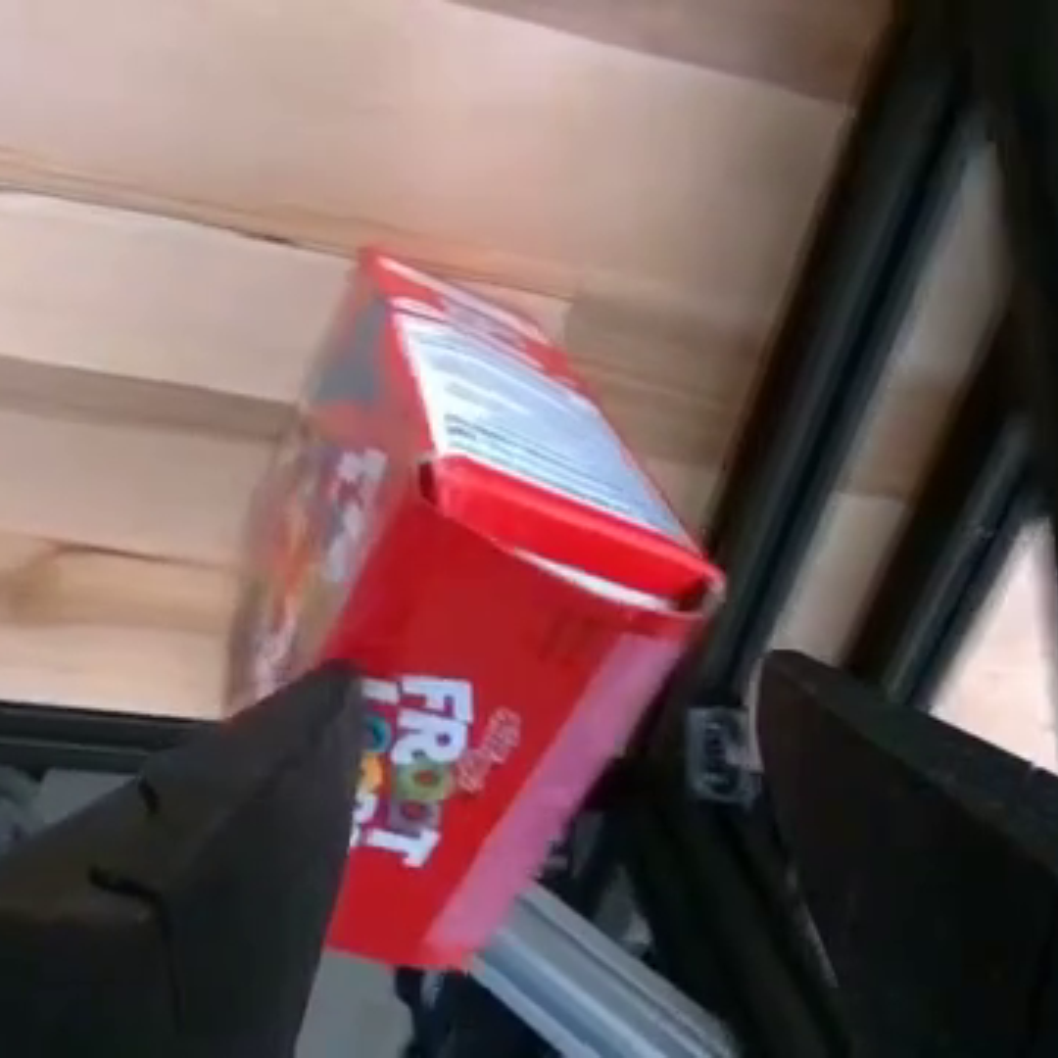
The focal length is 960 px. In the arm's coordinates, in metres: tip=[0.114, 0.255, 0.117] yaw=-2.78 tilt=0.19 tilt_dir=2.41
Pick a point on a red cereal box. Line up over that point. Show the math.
Red cereal box: at (474, 615)
Going straight down, the gripper lands at: (542, 654)
Offset right in the image ≈ -0.008 m
Offset up in the image ≈ 0.006 m
Image right, in the arm's axes = (cos(yaw), sin(yaw)) = (cos(-2.78), sin(-2.78)) = (-0.935, -0.354)
Image up, in the arm's axes = (-sin(yaw), cos(yaw)) = (0.354, -0.935)
Move = offset right * image right + offset up * image up = -0.008 * (-0.935, -0.354) + 0.006 * (0.354, -0.935) = (0.010, -0.003) m
Target = tip + move = (0.114, 0.255) + (0.010, -0.003) = (0.124, 0.252) m
Length of the move = sqrt(0.010^2 + (-0.003)^2) = 0.010 m
Lined up to begin with (within 0.02 m)? 0.010 < 0.02, so yes
